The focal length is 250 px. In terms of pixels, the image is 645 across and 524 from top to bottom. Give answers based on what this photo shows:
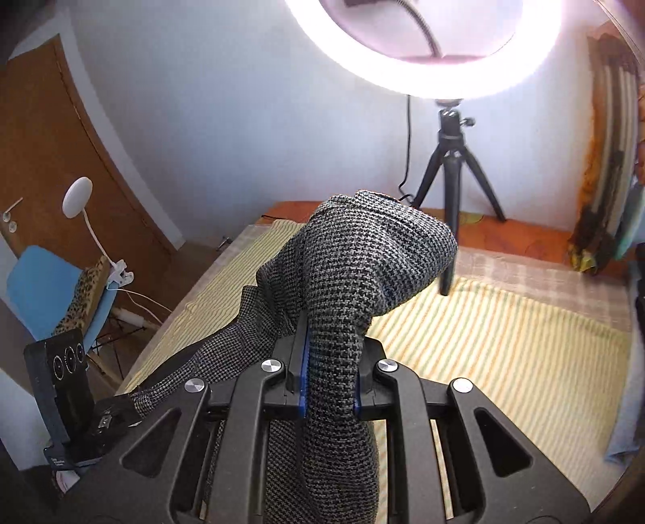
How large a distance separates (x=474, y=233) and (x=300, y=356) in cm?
33.5

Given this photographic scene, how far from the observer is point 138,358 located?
363 millimetres

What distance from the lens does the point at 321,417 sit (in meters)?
0.07

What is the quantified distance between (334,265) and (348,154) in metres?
0.36

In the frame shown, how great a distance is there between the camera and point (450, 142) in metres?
0.23

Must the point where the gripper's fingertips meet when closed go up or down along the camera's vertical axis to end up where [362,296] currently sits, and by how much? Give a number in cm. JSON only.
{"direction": "up", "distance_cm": 2.2}

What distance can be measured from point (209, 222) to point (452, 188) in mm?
1052

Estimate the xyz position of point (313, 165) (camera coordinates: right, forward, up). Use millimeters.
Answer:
(-23, 476, 181)

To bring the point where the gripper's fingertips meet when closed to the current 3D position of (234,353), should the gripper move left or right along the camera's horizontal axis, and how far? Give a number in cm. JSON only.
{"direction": "left", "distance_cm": 7.2}

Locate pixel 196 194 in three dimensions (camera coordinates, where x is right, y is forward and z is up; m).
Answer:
(-0.519, 0.897, 0.250)

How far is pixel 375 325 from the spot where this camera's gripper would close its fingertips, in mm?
159

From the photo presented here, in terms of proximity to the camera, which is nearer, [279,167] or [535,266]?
[535,266]

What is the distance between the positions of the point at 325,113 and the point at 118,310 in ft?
2.92

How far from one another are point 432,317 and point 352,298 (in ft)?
0.67

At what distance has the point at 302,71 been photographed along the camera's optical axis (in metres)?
0.32

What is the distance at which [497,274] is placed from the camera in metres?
0.25

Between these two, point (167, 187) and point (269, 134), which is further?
point (167, 187)

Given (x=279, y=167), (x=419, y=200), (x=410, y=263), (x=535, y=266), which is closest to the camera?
(x=410, y=263)

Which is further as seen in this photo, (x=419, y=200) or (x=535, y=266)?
(x=419, y=200)

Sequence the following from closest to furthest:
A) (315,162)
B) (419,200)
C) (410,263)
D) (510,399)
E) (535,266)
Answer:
(410,263), (510,399), (535,266), (419,200), (315,162)

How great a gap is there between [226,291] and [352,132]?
0.35m

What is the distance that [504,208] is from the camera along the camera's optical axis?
0.30m

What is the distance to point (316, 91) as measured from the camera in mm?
340

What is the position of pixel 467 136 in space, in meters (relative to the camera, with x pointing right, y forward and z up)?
(0.191, 0.264, 0.159)

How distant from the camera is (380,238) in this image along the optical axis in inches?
3.98

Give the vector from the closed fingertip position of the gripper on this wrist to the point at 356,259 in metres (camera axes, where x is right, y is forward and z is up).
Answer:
(0.011, -0.033, 0.035)

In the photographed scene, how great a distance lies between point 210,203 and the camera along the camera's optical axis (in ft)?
2.92
